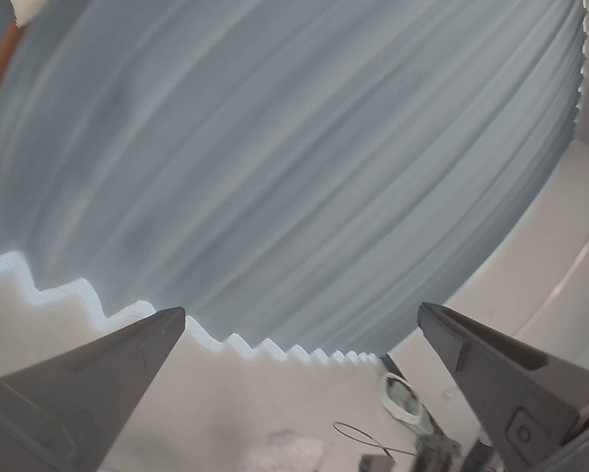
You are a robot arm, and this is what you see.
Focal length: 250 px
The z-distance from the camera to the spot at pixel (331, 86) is 43.2 cm.
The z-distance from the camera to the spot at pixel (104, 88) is 33.7 cm.
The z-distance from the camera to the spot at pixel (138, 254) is 59.9 cm.
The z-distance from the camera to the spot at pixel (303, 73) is 42.9 cm.
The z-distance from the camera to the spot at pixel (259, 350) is 112.2 cm.
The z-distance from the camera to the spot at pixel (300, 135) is 56.1 cm.
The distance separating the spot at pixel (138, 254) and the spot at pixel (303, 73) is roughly 59.3 cm.
